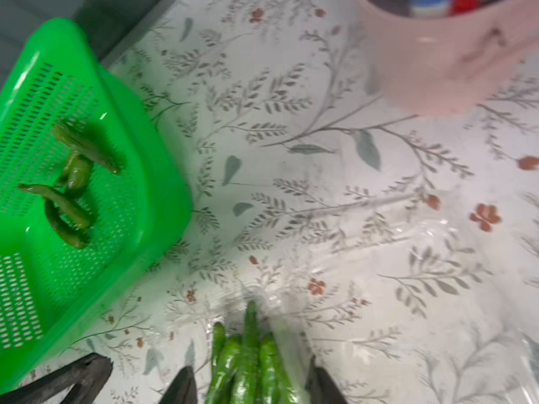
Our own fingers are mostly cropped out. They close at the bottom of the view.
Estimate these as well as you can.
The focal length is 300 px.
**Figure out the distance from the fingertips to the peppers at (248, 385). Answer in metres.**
Around 0.165 m

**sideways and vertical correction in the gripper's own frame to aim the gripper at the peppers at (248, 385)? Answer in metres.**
Left: 0.007 m and down: 0.135 m

